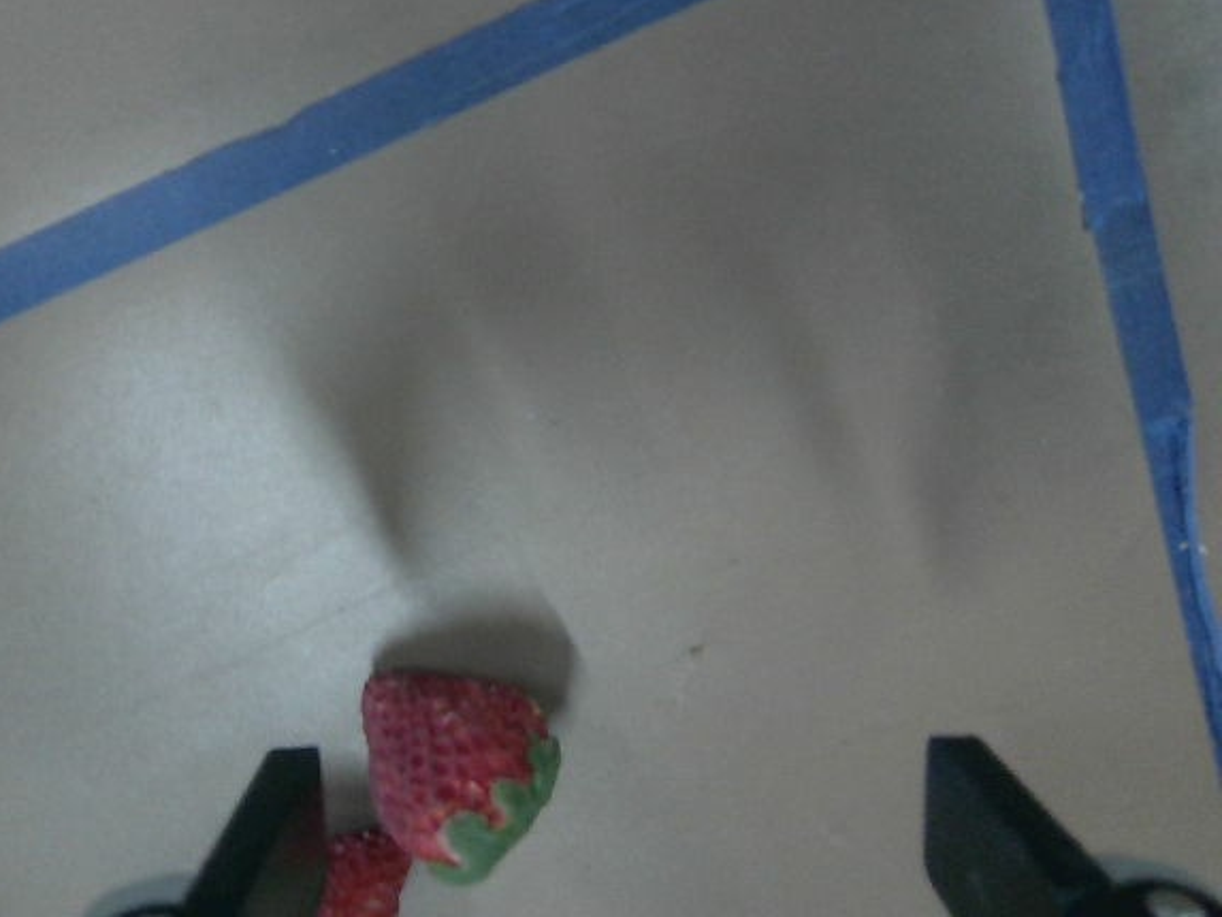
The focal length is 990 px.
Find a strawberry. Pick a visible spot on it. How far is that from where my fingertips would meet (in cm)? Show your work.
Where the fingertips would meet: pixel (618, 764), depth ≈ 16.0 cm
Strawberry: pixel (461, 747), depth ≈ 16.0 cm
Forward = object depth - fingertip depth = 16.0 - 16.0 = 0.0 cm
Right of the fingertips ≈ -2.5 cm
Down from the fingertips ≈ -0.3 cm
Distance = sqrt(forward^2 + right^2 + down^2) = sqrt(0.0^2 + (-2.5)^2 + (-0.3)^2) = 2.5 cm
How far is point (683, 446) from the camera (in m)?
0.170
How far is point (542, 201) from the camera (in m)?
0.156
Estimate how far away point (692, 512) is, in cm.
17.4
